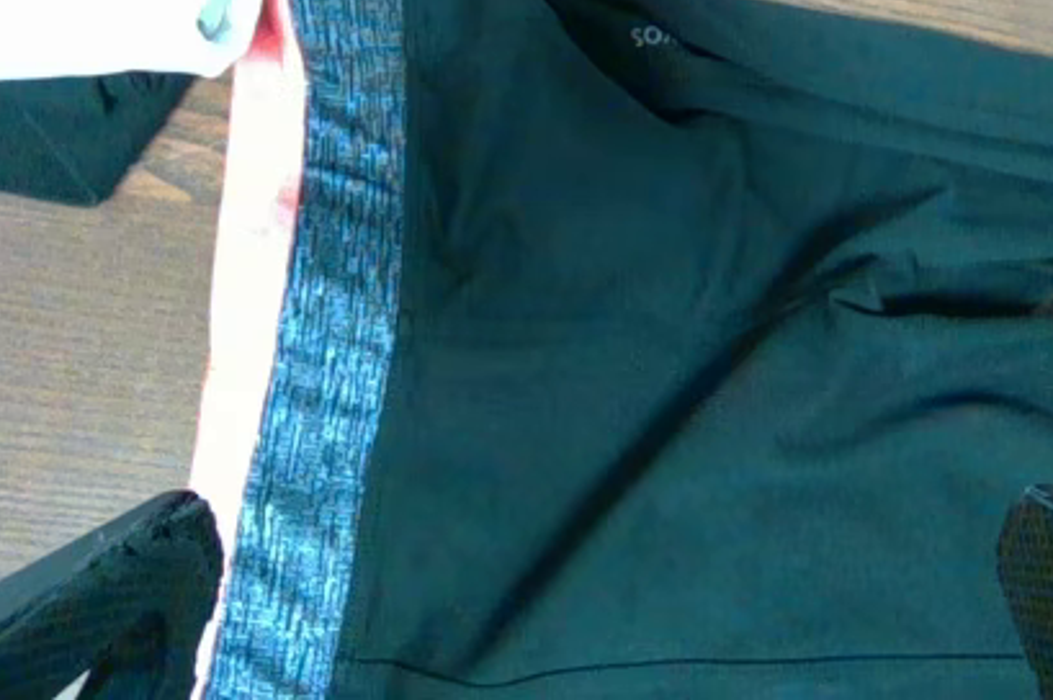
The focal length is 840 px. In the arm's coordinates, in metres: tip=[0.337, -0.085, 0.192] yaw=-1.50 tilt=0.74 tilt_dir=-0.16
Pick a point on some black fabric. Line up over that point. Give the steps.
Black fabric: at (45, 137)
Spot straight below the gripper: (488, 486)
Offset right in the picture ≈ -0.152 m
Offset up in the picture ≈ 0.111 m
Picture right, in the arm's axes = (cos(yaw), sin(yaw)) = (cos(-1.50), sin(-1.50)) = (0.071, -0.997)
Picture up, in the arm's axes = (-sin(yaw), cos(yaw)) = (0.997, 0.071)
Move = offset right × picture right + offset up × picture up = -0.152 × (0.071, -0.997) + 0.111 × (0.997, 0.071) = (0.100, 0.159) m
Goal = tip + move = (0.337, -0.085) + (0.100, 0.159) = (0.437, 0.074) m
Length of the move = √(0.100² + 0.159²) = 0.188 m
Lined up to begin with (within 0.02 m)? 0.188 ≥ 0.02, so no
